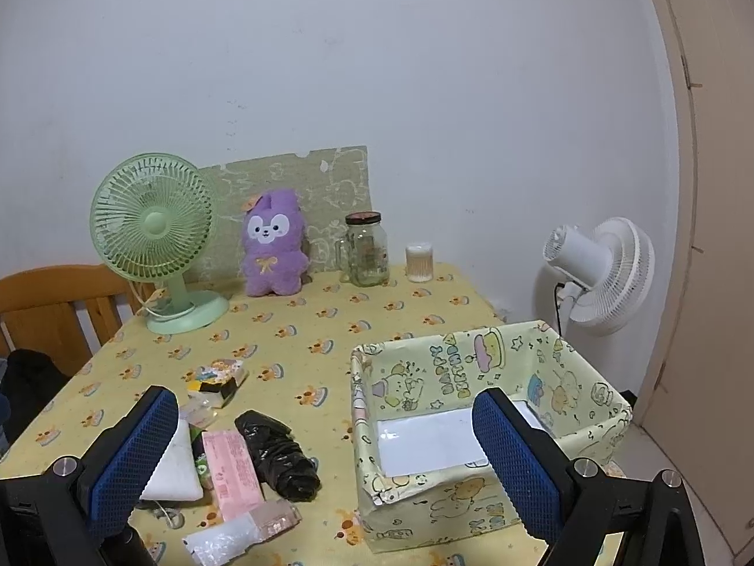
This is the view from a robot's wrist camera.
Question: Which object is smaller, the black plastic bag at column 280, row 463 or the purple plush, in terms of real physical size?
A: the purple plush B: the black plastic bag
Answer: B

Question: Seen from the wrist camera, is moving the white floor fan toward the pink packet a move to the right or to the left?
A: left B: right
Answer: A

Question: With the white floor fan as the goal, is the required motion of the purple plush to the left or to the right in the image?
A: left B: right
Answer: B

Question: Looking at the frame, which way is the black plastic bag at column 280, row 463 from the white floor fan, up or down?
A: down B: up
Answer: A

